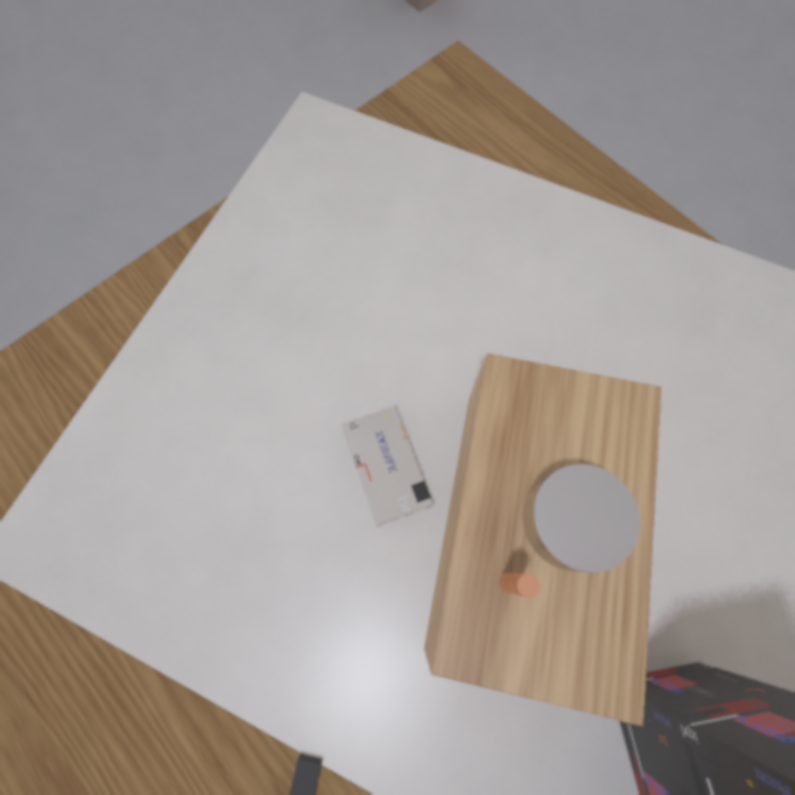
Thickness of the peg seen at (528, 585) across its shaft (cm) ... 0.8 cm
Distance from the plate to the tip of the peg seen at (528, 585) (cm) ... 3.7 cm
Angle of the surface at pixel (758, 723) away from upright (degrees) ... 0°
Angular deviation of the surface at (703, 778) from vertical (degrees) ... 0°
